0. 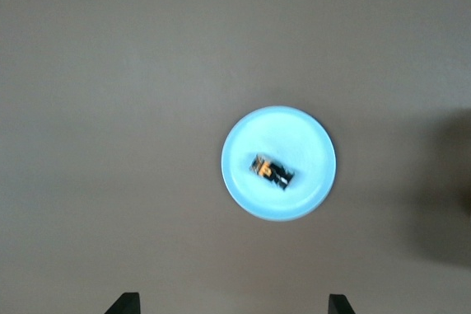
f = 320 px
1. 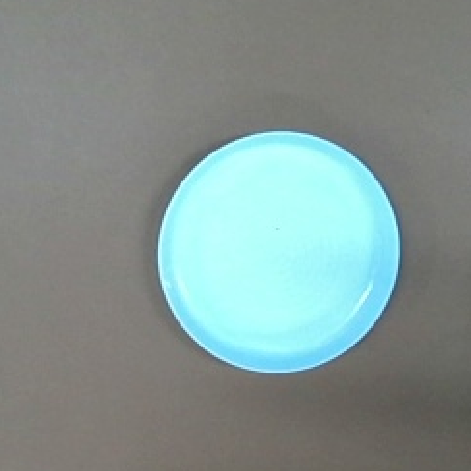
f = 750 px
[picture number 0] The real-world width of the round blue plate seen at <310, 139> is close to 19 centimetres.
